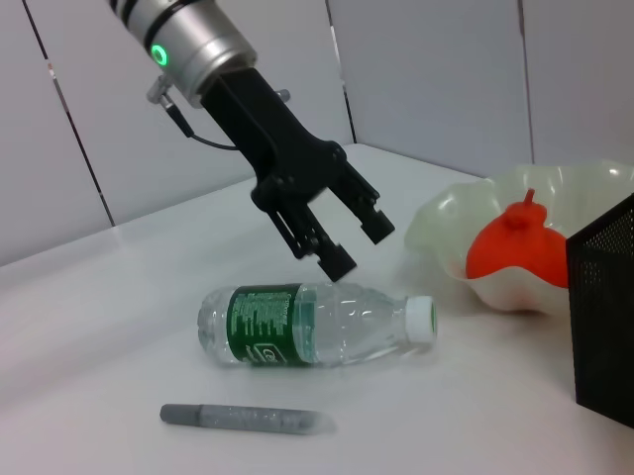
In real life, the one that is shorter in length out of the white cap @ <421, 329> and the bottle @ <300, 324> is the white cap.
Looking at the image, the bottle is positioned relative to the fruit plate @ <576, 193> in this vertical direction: down.
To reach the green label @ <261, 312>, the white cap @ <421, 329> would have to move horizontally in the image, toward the left.
